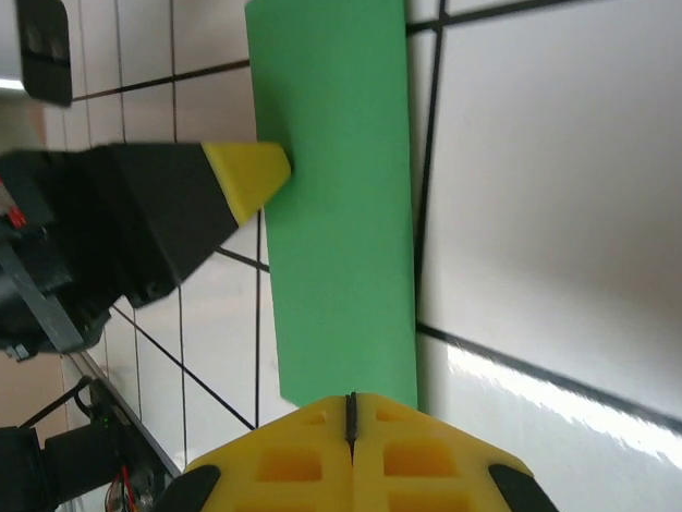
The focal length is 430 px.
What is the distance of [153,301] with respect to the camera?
0.177 m

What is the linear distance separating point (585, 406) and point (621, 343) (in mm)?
21

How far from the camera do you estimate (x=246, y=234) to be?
231 mm

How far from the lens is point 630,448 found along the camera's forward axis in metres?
0.109

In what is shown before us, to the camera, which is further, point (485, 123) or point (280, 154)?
point (280, 154)

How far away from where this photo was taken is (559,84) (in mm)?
111

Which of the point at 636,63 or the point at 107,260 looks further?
the point at 107,260

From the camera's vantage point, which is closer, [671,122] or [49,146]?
[671,122]

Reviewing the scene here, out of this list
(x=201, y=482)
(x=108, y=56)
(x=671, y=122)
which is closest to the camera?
(x=201, y=482)

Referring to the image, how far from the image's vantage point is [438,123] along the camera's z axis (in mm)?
138

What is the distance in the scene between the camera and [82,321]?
148mm

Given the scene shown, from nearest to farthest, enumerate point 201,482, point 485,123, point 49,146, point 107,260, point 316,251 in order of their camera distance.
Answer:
point 201,482, point 485,123, point 107,260, point 316,251, point 49,146

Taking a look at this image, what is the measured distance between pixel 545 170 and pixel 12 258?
6.41 inches

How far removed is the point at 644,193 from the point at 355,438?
3.45 inches

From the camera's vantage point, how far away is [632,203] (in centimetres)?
10.2

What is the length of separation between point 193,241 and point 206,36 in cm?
13.5

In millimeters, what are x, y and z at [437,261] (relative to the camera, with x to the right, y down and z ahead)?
(32, 2, 145)

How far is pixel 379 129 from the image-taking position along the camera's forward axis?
6.11 inches

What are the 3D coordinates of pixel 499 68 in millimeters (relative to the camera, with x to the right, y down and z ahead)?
(45, -53, 122)

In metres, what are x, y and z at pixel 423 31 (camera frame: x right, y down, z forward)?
(0.027, -0.073, 0.139)

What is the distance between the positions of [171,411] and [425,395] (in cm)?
26.5

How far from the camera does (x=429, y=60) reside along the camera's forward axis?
13.8cm

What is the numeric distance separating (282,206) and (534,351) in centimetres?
12.6
